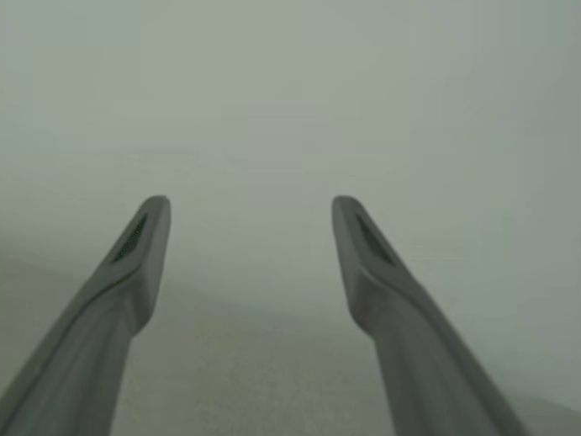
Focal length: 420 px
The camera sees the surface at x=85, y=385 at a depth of 6.2cm.
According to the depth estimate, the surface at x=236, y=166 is 57.9cm from the camera.
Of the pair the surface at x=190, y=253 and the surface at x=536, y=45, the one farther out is the surface at x=190, y=253.
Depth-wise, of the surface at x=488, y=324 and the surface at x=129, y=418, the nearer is the surface at x=129, y=418.
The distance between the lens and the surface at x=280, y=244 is 60.9cm.
